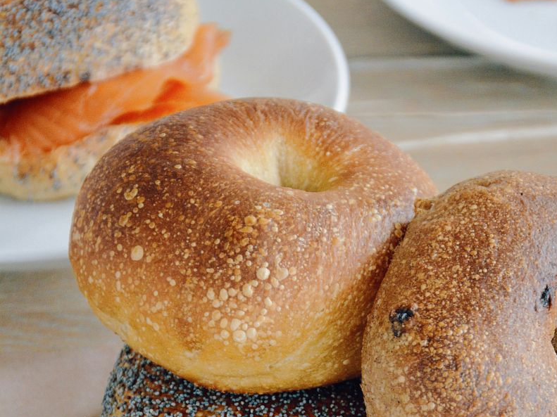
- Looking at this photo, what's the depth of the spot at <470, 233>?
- About 31.9 centimetres.
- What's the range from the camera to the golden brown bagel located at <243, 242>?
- About 31.6 centimetres.
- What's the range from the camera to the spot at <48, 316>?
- About 46.1 centimetres.
